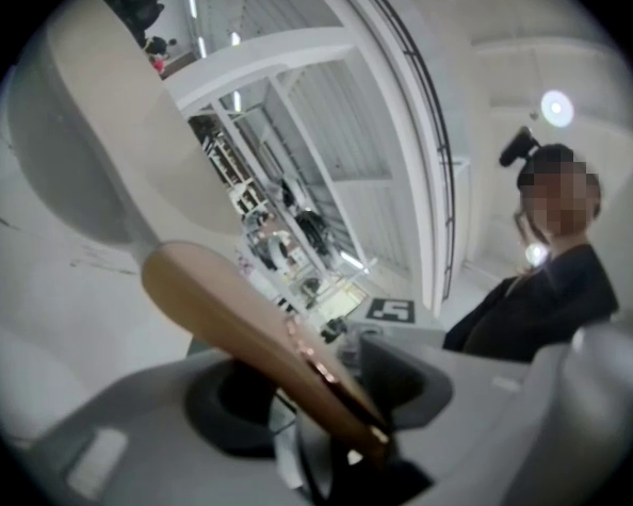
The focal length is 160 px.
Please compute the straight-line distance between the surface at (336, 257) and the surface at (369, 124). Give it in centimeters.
A straight line from the surface at (336, 257) to the surface at (369, 124) would be 164.2 cm long.

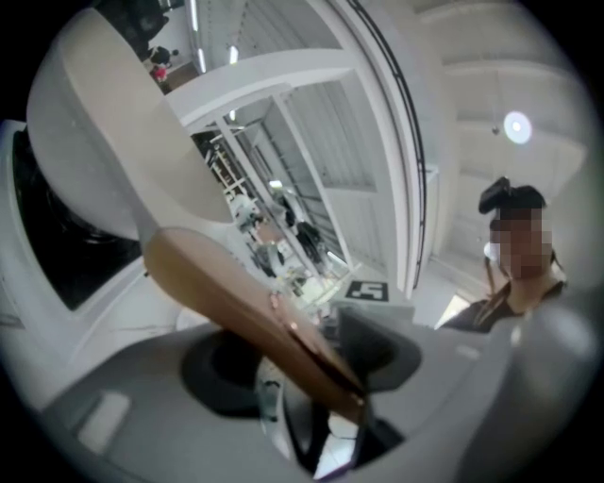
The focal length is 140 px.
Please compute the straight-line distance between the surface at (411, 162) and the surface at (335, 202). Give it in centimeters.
A straight line from the surface at (411, 162) to the surface at (335, 202) would be 181.3 cm long.

